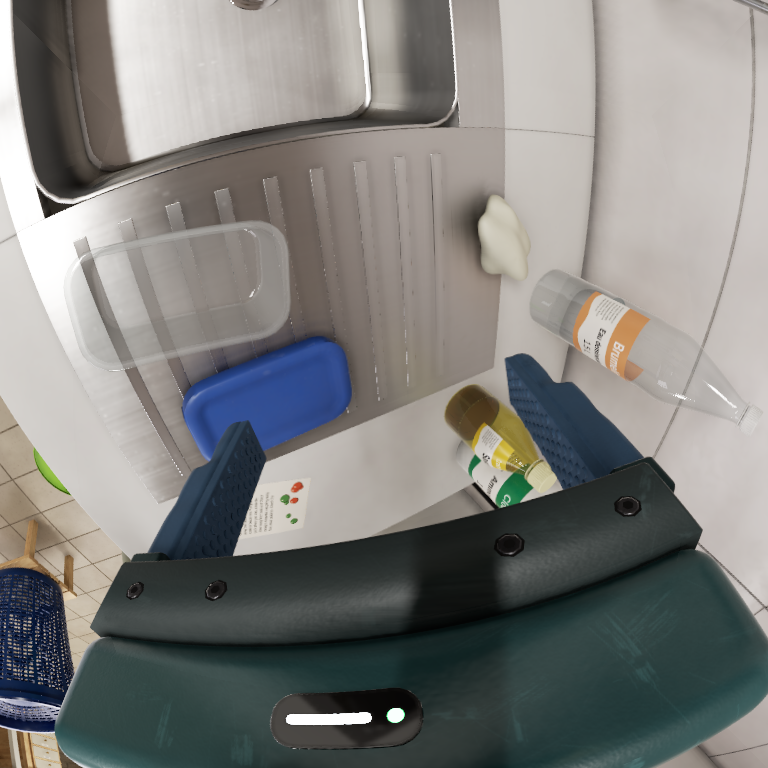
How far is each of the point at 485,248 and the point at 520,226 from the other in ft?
0.164

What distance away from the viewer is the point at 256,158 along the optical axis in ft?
0.872

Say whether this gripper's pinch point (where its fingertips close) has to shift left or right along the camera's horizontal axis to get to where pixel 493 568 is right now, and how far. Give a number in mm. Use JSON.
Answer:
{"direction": "right", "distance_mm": 18}

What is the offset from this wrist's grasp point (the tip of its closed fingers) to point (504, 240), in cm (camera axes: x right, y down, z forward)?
(12.6, -15.8, 22.4)

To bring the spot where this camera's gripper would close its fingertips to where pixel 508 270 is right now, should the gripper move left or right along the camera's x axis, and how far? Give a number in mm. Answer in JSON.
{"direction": "right", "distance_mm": 140}

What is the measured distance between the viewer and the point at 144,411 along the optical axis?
326mm

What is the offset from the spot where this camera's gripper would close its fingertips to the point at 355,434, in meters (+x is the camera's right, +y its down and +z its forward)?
(-0.032, 0.051, 0.325)

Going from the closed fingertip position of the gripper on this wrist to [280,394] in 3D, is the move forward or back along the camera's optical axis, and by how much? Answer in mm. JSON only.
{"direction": "forward", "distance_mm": 223}

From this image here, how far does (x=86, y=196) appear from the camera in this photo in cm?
21.3

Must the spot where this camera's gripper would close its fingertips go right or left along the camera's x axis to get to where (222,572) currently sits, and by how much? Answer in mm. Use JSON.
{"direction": "left", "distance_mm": 28}

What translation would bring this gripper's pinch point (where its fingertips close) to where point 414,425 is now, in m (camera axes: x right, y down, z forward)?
(0.043, 0.044, 0.370)

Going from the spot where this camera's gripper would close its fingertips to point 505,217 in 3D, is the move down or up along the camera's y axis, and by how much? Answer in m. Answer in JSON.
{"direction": "up", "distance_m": 0.182}

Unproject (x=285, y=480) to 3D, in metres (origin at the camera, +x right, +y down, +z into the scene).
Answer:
(-0.119, 0.117, 0.461)

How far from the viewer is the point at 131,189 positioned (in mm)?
230

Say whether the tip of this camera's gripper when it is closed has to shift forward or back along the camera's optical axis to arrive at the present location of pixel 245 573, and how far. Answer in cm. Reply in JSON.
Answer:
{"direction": "back", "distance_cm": 9.0}

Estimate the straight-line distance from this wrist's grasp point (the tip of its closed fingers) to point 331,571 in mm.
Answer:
95

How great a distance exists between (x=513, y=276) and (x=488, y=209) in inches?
3.44

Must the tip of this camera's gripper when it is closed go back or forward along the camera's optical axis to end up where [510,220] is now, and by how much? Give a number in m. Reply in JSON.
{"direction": "forward", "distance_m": 0.221}

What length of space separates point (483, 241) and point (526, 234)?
6.7 centimetres

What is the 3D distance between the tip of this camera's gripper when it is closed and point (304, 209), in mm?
231
